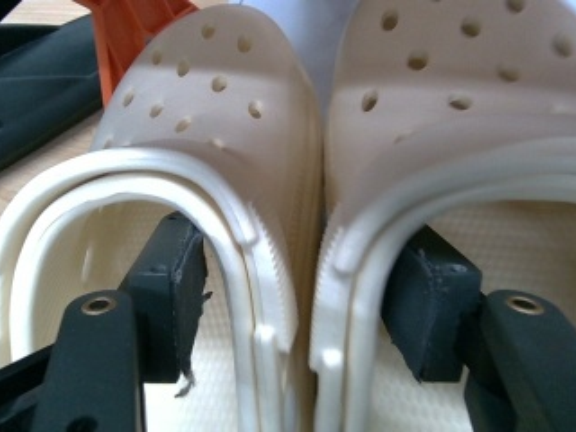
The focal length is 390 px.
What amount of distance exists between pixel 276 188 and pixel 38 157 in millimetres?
236

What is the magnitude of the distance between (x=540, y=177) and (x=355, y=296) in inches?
1.58

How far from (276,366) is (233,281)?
0.064ft

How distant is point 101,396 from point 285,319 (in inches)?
1.52

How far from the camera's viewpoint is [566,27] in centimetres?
9.9

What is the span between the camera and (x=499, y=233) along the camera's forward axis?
0.12 m

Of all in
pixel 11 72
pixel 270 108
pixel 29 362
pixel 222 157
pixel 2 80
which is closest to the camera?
pixel 29 362

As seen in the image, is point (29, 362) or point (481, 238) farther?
point (481, 238)

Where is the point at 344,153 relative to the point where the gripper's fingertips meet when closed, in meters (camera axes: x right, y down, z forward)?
(0.015, -0.025, -0.010)

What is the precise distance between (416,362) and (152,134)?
0.09 meters

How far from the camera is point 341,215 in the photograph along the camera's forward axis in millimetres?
80

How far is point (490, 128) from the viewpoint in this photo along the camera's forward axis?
78mm

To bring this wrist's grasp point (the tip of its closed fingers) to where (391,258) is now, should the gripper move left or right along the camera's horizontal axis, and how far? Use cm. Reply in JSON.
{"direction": "right", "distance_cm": 2.2}

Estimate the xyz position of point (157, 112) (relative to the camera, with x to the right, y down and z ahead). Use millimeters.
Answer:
(-42, -33, 122)

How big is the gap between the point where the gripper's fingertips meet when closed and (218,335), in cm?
7.2

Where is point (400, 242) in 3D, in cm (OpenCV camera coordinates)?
(2.2, 0.5, 8.1)

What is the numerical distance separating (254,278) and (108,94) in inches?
6.21

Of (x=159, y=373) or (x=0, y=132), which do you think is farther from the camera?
(x=0, y=132)

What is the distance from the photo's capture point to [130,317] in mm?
64

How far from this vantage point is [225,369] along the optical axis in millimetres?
160

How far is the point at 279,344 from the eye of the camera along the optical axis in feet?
0.26

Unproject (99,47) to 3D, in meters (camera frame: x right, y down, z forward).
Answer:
(-0.092, -0.083, 0.183)

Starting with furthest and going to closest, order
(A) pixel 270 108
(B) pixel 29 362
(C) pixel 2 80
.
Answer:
1. (C) pixel 2 80
2. (A) pixel 270 108
3. (B) pixel 29 362

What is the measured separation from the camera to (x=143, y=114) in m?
0.12

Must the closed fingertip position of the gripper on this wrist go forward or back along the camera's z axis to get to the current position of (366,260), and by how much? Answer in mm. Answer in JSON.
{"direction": "back", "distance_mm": 33}

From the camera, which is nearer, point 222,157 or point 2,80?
point 222,157

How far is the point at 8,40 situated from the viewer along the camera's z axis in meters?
0.29
